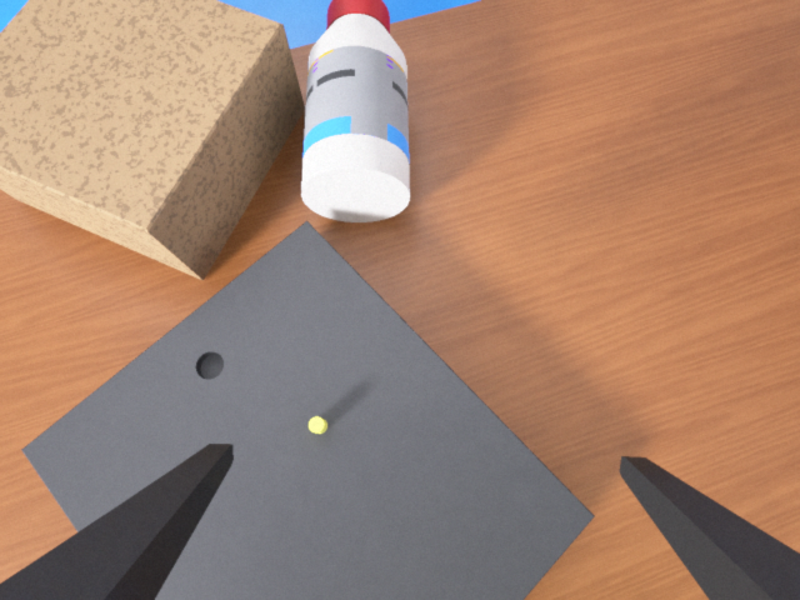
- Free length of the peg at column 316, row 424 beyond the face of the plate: 0.9 centimetres
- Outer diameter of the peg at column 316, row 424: 0.5 centimetres
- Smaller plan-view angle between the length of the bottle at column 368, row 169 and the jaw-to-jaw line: 87 deg
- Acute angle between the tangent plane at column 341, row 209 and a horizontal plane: 90 deg
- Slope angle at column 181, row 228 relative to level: 90 deg
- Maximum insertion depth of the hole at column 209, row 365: 0.5 centimetres
